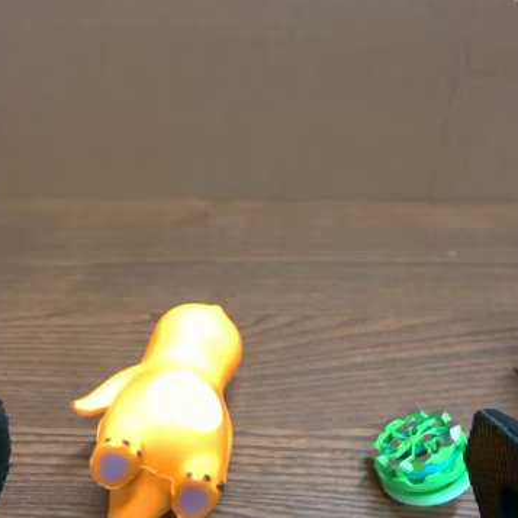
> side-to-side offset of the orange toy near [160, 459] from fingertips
4 cm to the left, roughly.
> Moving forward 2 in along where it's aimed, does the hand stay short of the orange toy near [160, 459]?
Yes.
